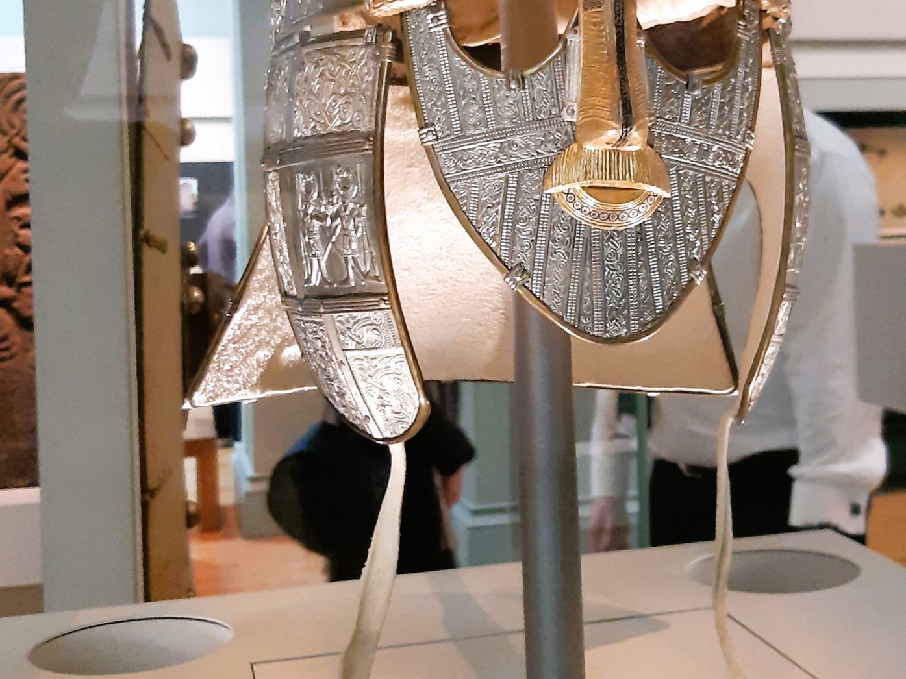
point x=477, y=180 z distance from camera: 7 ft
viewer distance to the person in white shirt at pixel x=797, y=399: 12 ft
lens-to-person in dark clothing at pixel x=356, y=490 distance: 11 ft
distance point x=477, y=180 to the person in dark clothing at pixel x=356, y=490: 4 ft
